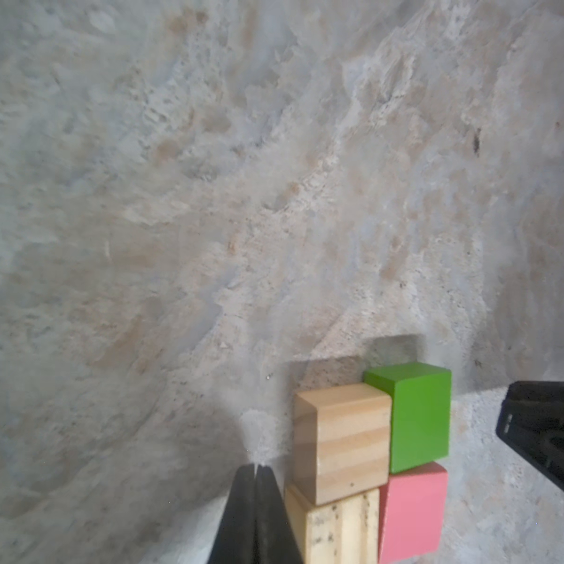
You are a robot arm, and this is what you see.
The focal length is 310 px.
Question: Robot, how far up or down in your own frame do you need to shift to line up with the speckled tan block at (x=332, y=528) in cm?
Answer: 1.9 down

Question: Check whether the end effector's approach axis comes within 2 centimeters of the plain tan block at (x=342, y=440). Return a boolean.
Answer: false

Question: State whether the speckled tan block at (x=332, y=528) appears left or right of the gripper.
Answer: right

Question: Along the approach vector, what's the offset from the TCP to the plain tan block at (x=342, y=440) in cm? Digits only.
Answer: 1.0

